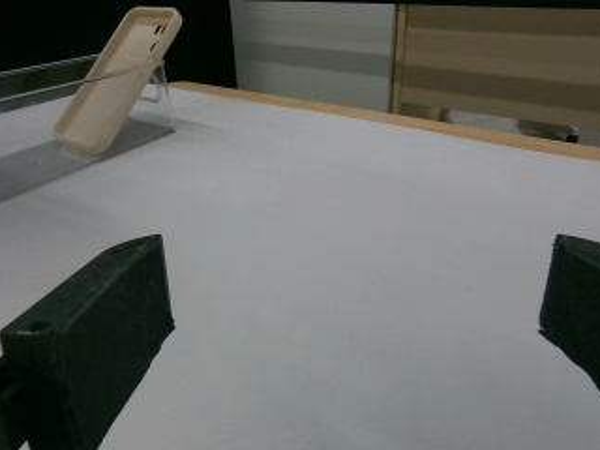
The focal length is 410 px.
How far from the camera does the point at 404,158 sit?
367 millimetres

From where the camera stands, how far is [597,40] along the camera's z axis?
1.100 meters

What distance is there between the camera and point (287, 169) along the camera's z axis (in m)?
0.357

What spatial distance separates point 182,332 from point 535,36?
1381 millimetres

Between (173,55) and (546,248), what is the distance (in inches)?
55.47

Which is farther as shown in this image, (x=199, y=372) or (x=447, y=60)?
(x=447, y=60)

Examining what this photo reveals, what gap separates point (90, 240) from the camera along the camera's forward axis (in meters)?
0.277

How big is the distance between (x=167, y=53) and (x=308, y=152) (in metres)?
1.196

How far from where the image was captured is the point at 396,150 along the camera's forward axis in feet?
1.250

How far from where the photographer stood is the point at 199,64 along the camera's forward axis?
147.9 cm

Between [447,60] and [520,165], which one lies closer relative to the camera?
[520,165]

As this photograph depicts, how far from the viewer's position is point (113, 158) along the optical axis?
39.4cm

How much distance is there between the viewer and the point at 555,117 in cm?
126.3

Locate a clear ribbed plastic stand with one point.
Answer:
[6, 177]

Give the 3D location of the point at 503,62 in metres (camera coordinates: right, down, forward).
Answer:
(0.650, -0.518, 1.265)

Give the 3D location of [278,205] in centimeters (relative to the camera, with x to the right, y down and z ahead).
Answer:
(-1.6, -1.5, 30.6)

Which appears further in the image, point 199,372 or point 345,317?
point 345,317

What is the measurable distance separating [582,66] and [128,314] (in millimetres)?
1462
